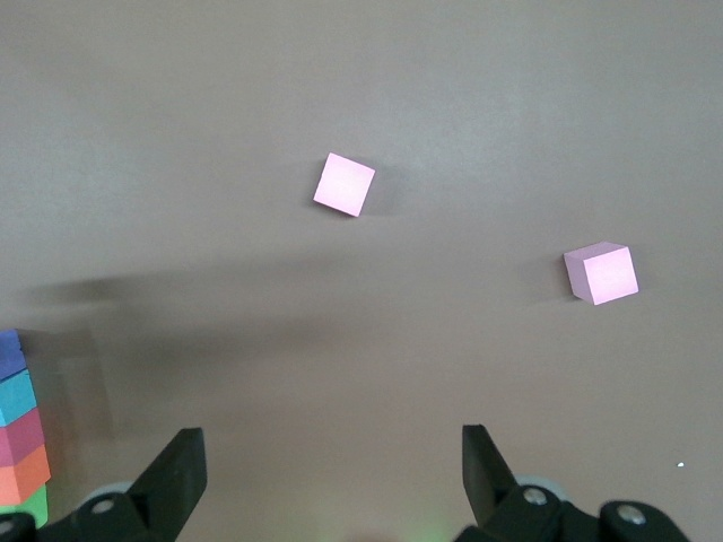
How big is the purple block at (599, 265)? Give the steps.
Physical size ≈ 7.6 cm
Endpoints: (594, 245), (609, 301)
Apparent size = √((609 − 594)² + (301 − 245)²) = 58 px
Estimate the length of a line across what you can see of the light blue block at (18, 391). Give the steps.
Physical size ≈ 6.3 cm
Endpoints: (18, 373), (18, 418)
Apparent size = 418 − 373 = 45 px
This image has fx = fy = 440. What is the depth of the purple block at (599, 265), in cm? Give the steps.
Depth = focal length × physical size ÷ apparent size = 440 × 7.6 ÷ 58 = 57.7 cm
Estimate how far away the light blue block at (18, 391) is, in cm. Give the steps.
Depth = focal length × physical size ÷ apparent size = 440 × 6.3 ÷ 45 = 61.6 cm
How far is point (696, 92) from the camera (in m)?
0.57
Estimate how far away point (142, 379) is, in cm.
64.3
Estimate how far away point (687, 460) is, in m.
0.66
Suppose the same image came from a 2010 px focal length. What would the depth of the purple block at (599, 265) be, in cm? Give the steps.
Depth = focal length × physical size ÷ apparent size = 2010 × 7.6 ÷ 58 = 263.4 cm
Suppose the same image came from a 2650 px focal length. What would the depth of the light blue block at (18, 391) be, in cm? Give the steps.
Depth = focal length × physical size ÷ apparent size = 2650 × 6.3 ÷ 45 = 371.0 cm
